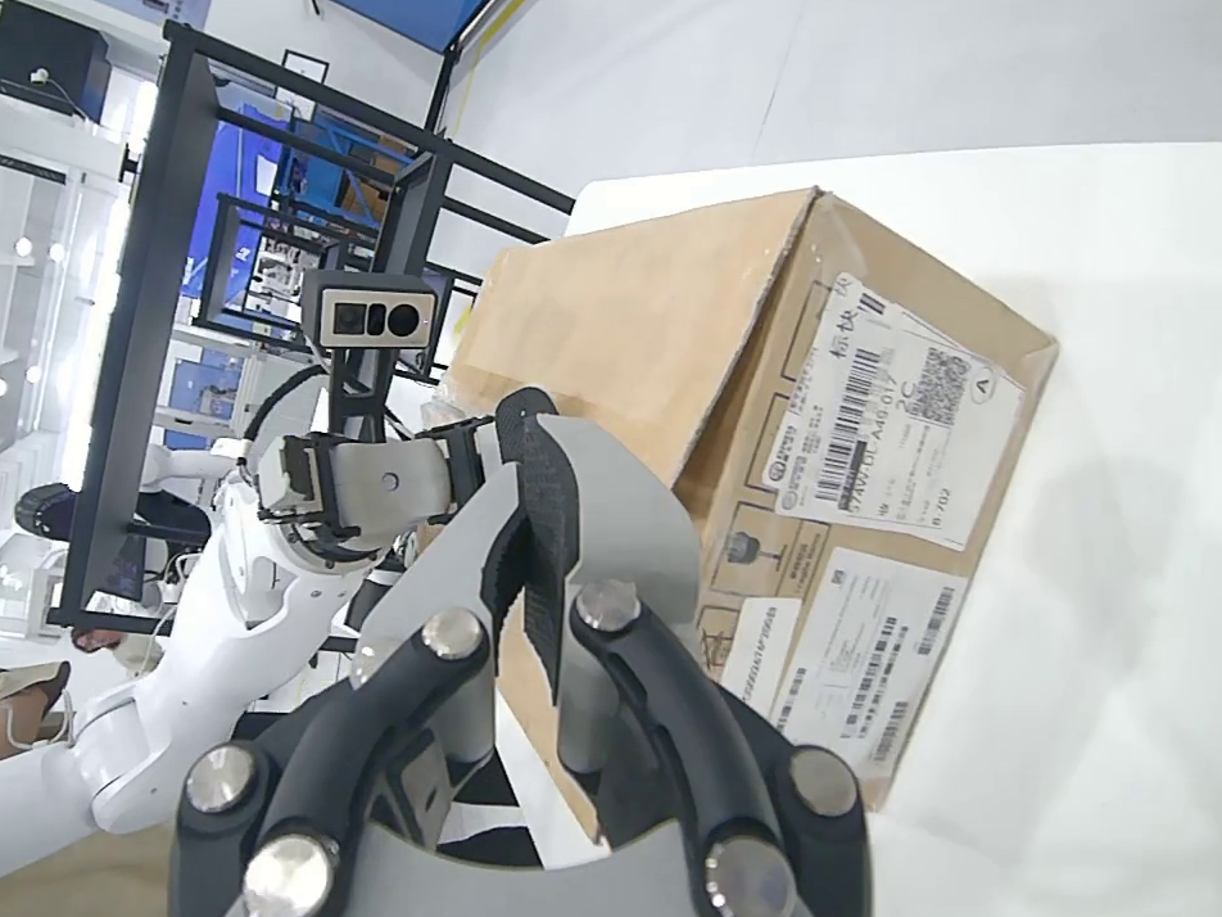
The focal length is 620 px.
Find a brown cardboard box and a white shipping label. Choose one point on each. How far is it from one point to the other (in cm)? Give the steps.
Brown cardboard box: pixel (827, 392), depth ~ 22.1 cm
White shipping label: pixel (895, 430), depth ~ 23.8 cm
Offset in the image plane ~ 3.8 cm
Depth offset = 23.8 - 22.1 = 1.7 cm
Distance = sqrt(offset in the image plane**2 + depth offset**2) = sqrt(3.8**2 + 1.7**2) = 4.2 cm
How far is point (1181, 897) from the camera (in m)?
0.186
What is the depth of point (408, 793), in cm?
7.2
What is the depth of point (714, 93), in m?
1.647
